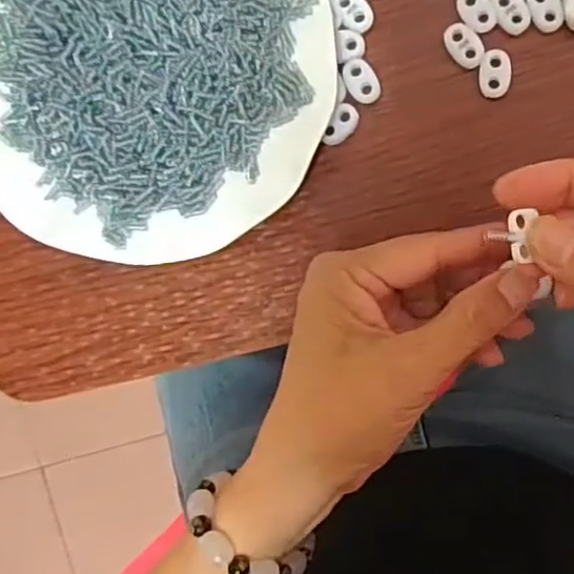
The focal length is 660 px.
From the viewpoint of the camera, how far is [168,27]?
0.331 m

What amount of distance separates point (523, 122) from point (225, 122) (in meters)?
0.146

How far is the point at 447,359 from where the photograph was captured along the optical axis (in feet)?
0.759

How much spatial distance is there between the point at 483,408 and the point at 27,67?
336 mm

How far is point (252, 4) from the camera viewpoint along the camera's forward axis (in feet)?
1.054

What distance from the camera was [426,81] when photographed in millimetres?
319

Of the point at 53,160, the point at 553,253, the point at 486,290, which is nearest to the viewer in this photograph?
the point at 553,253

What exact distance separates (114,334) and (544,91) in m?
0.251

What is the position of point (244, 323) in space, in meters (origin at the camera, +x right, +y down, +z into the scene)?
(-0.020, 0.018, 0.353)

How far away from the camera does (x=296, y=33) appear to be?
12.50 inches

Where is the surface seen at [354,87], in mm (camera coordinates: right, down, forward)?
(34, -98, 325)

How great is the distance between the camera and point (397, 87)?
32.3cm

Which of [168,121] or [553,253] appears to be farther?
[168,121]

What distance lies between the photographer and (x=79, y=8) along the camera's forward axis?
1.118 feet

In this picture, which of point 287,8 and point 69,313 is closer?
point 287,8

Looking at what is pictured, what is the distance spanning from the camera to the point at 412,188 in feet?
1.090

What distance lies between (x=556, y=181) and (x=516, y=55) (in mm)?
115

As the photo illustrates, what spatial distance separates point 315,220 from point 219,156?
5.6cm

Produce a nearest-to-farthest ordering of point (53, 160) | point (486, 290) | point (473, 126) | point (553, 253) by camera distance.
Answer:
point (553, 253) < point (486, 290) < point (473, 126) < point (53, 160)

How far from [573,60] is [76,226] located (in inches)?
10.01

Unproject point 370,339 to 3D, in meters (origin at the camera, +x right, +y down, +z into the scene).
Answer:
(0.032, 0.019, 0.243)

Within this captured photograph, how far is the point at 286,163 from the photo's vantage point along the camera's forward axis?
32.2 cm

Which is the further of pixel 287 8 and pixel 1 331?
pixel 1 331
